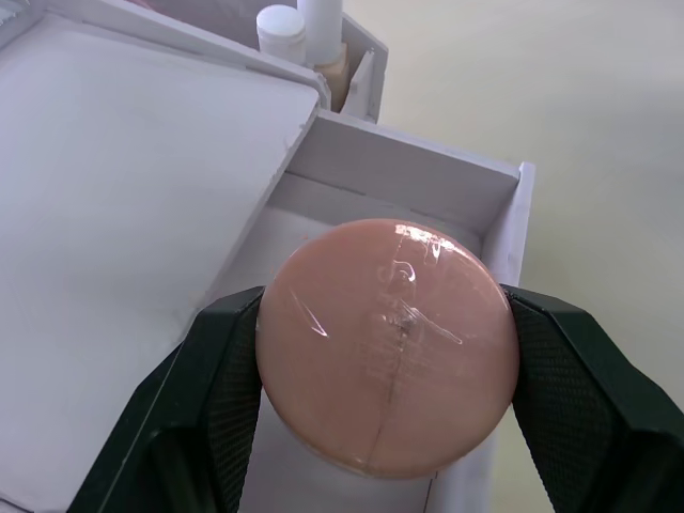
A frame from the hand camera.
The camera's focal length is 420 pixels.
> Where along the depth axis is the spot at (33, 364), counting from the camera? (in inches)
Approximately 4.1 inches.
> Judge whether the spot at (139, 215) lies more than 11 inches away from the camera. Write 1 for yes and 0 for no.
0
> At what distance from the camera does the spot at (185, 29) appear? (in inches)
Approximately 6.4 inches.
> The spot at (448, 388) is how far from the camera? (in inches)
Approximately 3.0 inches.
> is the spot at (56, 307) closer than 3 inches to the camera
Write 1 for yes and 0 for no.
0
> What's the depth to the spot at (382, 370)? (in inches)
Approximately 3.0 inches.
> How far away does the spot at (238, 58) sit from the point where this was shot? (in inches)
Approximately 6.4 inches.
